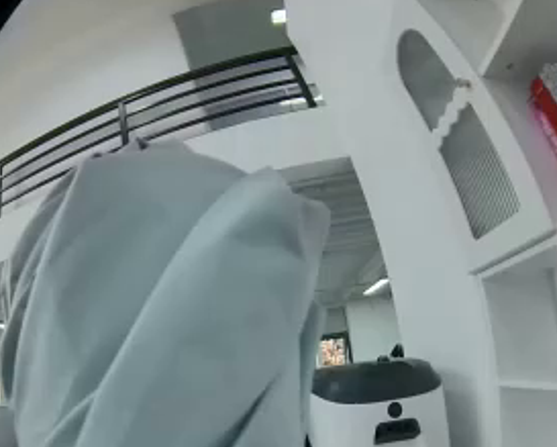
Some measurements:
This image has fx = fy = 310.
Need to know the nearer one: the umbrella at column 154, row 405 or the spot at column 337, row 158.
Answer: umbrella at column 154, row 405
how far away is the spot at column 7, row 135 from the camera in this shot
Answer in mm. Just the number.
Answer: 2701
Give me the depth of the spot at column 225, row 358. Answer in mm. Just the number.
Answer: 67
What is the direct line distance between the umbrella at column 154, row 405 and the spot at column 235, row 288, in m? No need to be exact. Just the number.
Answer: 0.03
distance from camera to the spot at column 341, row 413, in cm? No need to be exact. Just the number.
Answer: 96
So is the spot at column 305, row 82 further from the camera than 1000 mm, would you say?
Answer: yes
